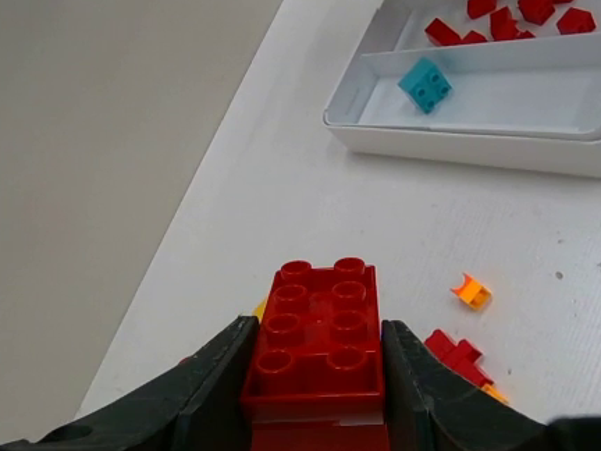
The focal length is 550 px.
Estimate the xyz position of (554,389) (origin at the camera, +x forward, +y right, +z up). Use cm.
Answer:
(30.9, 15.2, -9.8)

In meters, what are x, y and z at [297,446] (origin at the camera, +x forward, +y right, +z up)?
(0.125, -0.001, -0.052)

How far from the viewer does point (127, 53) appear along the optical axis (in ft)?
2.061

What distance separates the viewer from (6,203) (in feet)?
1.854

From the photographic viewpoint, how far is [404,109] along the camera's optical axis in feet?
1.637

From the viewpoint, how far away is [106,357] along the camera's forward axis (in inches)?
25.65

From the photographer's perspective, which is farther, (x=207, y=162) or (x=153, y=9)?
(x=207, y=162)

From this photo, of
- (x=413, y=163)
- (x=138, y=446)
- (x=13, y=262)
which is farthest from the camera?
(x=13, y=262)

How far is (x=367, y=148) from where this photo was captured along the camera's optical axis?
0.499m

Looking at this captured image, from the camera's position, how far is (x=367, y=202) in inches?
19.04

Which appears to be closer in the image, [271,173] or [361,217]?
[361,217]

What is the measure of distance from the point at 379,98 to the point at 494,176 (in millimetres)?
164

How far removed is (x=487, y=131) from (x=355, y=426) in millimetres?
305

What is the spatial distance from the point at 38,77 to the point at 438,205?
41.7cm

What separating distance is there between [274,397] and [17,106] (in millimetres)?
544

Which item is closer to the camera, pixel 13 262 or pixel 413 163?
pixel 413 163

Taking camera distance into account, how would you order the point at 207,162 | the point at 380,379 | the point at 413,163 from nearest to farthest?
the point at 380,379 → the point at 413,163 → the point at 207,162

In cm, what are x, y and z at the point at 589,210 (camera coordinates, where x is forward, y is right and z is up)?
(34.6, 19.0, 1.0)

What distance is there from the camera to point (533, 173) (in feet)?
1.267

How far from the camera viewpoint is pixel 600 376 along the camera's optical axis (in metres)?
0.296

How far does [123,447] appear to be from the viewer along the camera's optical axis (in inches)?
2.42

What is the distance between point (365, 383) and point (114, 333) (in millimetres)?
601

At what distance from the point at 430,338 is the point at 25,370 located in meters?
0.459
